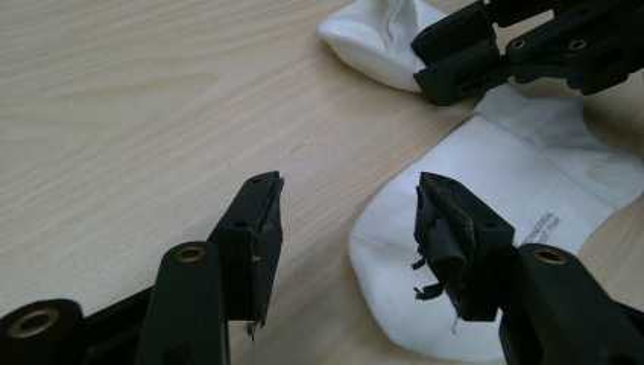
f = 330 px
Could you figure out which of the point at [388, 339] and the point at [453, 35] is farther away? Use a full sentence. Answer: Between the point at [453, 35] and the point at [388, 339], the one that lies farther from the camera is the point at [453, 35].
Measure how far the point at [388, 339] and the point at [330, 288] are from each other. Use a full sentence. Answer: The point at [330, 288] lies at a distance from the point at [388, 339] of about 1.1 inches.
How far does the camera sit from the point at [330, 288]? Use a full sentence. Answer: The estimated depth of the point at [330, 288] from the camera is 4.9 inches.
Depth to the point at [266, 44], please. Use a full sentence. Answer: Looking through the camera, the point at [266, 44] is about 7.4 inches away.
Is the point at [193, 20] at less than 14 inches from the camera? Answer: Yes.
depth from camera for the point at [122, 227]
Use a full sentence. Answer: The point at [122, 227] lies at roughly 4.8 inches from the camera.
